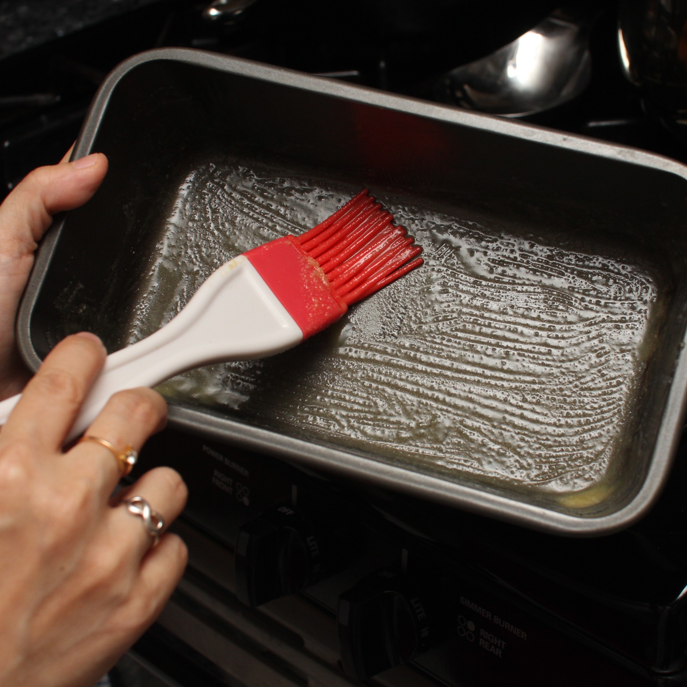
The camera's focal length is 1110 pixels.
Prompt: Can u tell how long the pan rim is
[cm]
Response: 21.1 centimeters

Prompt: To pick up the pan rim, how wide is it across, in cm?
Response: 12.2 centimeters

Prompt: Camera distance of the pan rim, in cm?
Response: 34.4 centimeters

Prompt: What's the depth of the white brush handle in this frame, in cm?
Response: 37.3 centimeters

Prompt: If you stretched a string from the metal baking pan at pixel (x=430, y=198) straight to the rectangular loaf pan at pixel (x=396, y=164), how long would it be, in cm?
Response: 2.1 centimeters

